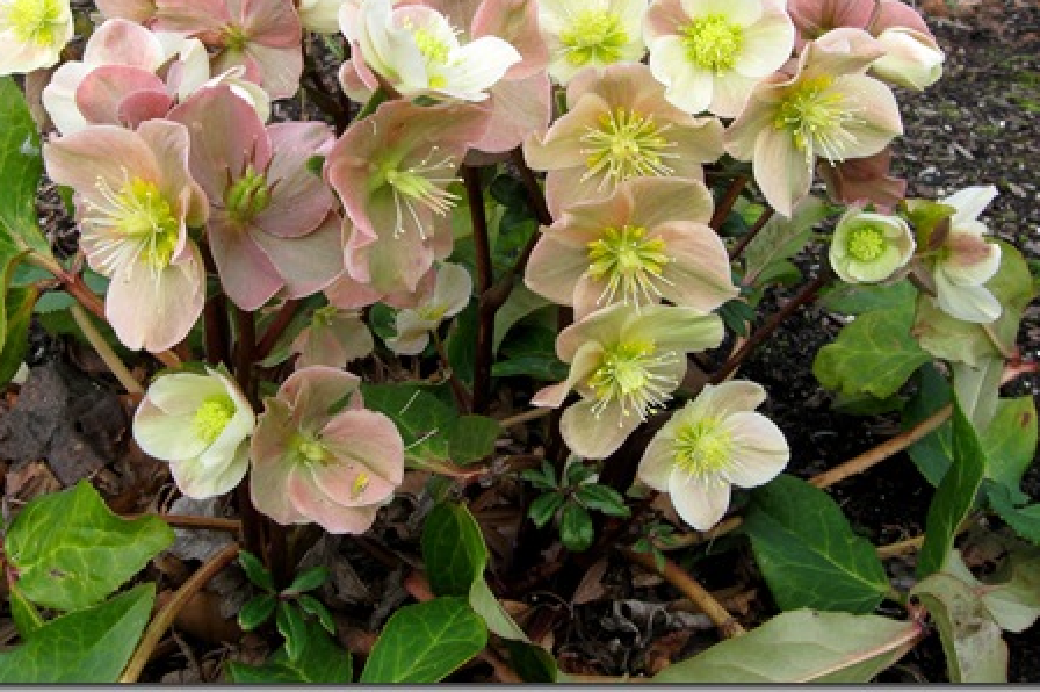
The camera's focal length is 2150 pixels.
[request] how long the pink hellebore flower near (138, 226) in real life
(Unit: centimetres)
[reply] Around 8 cm
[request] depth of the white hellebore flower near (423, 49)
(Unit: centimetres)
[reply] Around 75 cm
